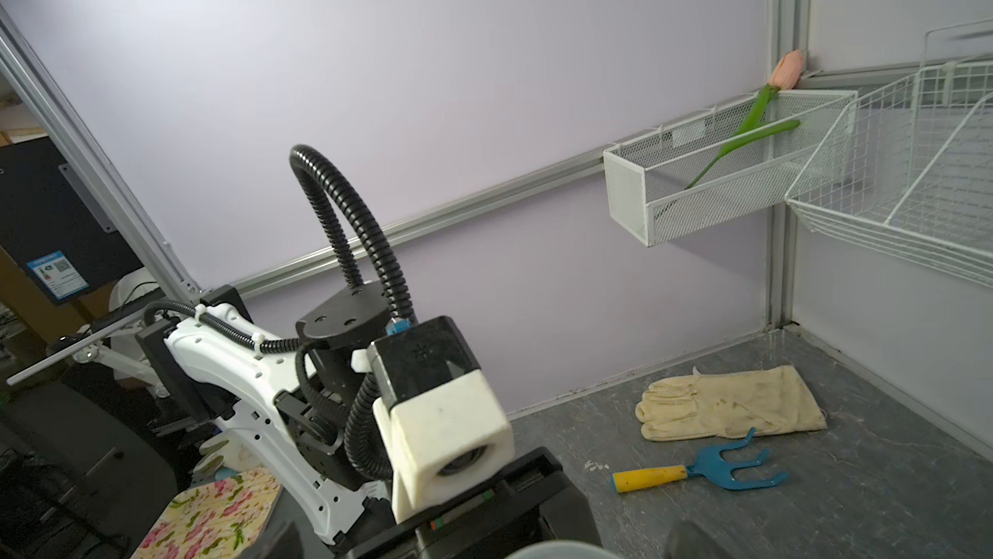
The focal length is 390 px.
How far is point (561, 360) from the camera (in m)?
0.761
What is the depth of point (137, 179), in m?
0.589
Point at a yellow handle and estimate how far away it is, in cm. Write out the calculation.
Pixel: (640, 479)
Edge pixels: (612, 484), (687, 469)
Size in the image = √((687 - 612)² + (484 - 469)²) = 76 px
Real size ≈ 10.3 cm
Depth = focal length × real size / size in the image = 390 × 10.3 / 76 = 52.9 cm
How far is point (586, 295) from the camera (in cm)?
71.2
